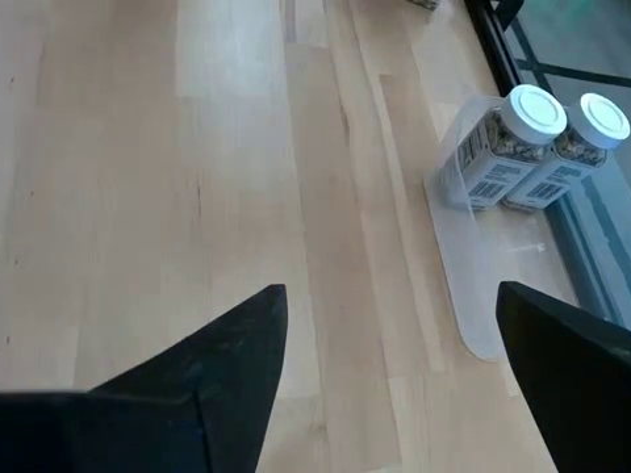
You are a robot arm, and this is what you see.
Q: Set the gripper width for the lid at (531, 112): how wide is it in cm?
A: 4.2
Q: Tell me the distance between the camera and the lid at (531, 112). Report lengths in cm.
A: 28.6
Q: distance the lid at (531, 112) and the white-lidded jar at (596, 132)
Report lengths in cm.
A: 6.0
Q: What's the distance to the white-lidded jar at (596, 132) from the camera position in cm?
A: 30.7
